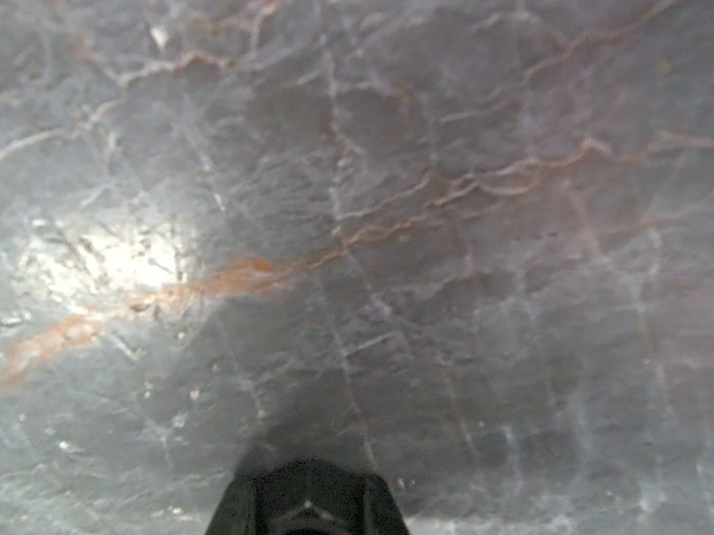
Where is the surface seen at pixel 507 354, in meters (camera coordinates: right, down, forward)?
(0.026, 0.014, 0.085)

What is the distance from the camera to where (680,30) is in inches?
2.55

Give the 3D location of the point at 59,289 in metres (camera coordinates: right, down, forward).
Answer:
(-0.051, 0.004, 0.074)

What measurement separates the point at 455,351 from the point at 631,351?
0.03 meters

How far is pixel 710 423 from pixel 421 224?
6.9cm

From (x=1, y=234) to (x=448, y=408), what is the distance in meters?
0.08

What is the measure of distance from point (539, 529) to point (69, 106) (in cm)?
11.7

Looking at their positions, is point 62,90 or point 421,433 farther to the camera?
point 421,433

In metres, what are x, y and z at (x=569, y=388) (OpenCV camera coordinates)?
(0.038, 0.020, 0.090)

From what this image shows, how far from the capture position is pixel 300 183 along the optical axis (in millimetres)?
69

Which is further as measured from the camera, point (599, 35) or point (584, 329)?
point (584, 329)

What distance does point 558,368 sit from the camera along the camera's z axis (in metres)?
0.09

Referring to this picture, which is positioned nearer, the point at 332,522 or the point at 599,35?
the point at 599,35

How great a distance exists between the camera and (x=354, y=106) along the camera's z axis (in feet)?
0.21

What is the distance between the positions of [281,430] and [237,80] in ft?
0.20

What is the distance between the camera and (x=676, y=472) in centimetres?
10.0

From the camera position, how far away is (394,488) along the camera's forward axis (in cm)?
9.8

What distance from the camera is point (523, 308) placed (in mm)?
82

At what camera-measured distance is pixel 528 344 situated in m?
0.09

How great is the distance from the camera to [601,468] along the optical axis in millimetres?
99
